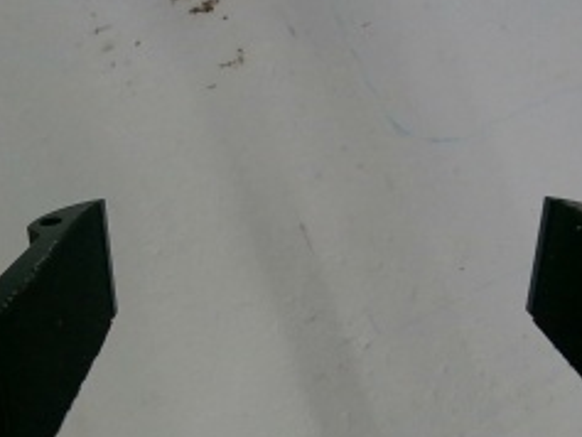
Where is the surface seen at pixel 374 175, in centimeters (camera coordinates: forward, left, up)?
(27.1, -4.2, 2.2)

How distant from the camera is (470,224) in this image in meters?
0.27

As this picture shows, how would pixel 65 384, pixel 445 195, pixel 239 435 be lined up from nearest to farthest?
pixel 65 384 < pixel 239 435 < pixel 445 195

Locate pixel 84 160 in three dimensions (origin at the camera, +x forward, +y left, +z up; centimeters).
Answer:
(25.9, 10.2, 2.9)

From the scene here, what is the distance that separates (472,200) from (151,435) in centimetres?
19.4

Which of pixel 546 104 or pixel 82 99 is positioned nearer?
pixel 82 99

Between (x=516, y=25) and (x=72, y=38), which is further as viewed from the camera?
(x=516, y=25)

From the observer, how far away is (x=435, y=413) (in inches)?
10.34

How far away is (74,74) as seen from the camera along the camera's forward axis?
0.861 ft

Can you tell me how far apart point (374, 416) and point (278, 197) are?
11.4cm

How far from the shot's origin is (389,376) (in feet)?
0.86

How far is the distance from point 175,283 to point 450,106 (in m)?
0.17

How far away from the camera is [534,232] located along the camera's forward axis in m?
0.28

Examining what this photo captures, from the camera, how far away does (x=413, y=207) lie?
0.891 feet

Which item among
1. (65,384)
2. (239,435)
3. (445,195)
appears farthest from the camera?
(445,195)

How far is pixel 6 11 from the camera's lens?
0.26 metres

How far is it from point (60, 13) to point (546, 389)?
308mm

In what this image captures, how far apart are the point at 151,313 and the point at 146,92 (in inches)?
4.33

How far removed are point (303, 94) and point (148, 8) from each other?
0.303ft

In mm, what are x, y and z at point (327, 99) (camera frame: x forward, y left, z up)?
(273, -19, 61)

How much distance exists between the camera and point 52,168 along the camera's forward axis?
257mm

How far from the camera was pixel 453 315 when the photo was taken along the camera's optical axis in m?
0.27

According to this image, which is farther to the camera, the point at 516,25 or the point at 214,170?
the point at 516,25
